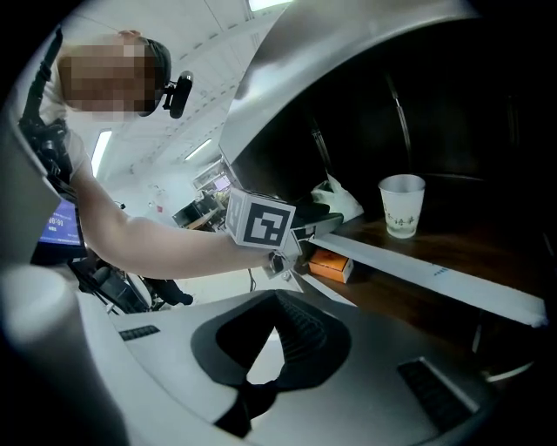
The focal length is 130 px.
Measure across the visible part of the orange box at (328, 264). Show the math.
Real size ≈ 15.4 cm
Edge pixels: (310, 259), (351, 272)
Apparent size = √((351 - 310)² + (272 - 259)²) = 43 px
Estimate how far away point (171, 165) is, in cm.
338.4
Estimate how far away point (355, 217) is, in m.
0.268
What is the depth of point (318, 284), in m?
0.456
